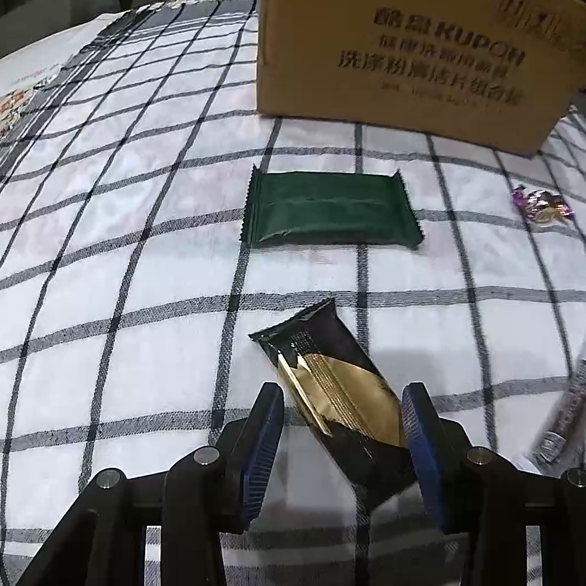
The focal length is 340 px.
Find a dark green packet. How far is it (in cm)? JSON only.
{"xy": [330, 209], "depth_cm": 17.2}
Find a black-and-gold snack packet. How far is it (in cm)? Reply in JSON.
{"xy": [336, 387], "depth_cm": 13.1}
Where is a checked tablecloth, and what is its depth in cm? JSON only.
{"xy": [124, 260], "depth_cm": 15.3}
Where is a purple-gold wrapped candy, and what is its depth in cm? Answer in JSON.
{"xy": [542, 204], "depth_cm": 20.1}
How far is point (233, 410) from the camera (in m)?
0.132
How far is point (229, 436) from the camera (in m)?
0.088
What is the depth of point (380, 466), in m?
0.123
